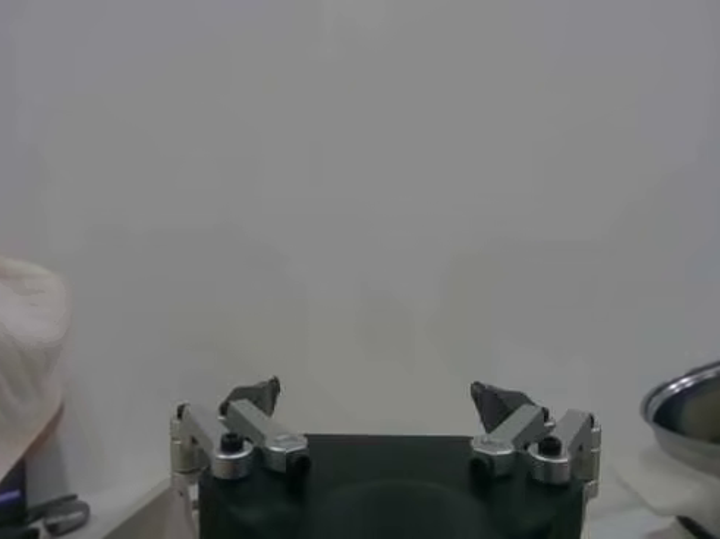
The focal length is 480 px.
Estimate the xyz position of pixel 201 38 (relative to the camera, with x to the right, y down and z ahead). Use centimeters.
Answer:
(-24.4, -35.4, 73.8)

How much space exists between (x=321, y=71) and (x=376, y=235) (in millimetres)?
259

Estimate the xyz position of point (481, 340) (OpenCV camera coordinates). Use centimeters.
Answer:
(17.2, 10.0, 68.2)

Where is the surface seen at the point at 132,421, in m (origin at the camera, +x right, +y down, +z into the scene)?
(-0.356, 0.237, 0.750)

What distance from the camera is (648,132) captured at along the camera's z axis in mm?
661

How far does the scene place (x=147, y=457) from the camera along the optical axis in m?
0.745

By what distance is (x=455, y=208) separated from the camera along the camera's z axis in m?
0.692

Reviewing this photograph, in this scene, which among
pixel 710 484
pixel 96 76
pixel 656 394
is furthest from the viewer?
pixel 96 76

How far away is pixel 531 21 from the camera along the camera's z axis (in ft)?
2.245

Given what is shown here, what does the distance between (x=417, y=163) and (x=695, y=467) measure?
0.499 m

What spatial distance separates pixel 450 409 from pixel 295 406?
0.227m

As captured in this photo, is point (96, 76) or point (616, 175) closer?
point (616, 175)

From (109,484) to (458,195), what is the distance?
0.695 m

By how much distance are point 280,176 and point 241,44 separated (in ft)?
0.694

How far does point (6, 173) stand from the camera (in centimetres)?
78.3

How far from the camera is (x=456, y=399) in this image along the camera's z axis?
2.243 feet

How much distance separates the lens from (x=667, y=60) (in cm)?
66.2

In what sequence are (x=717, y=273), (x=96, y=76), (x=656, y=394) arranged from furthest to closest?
(x=96, y=76) > (x=717, y=273) > (x=656, y=394)

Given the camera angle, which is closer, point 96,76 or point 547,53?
point 547,53

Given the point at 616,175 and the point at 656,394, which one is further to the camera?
the point at 616,175

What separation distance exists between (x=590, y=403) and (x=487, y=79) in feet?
1.562

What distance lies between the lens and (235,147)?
0.735 meters

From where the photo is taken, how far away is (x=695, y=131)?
65.3 centimetres
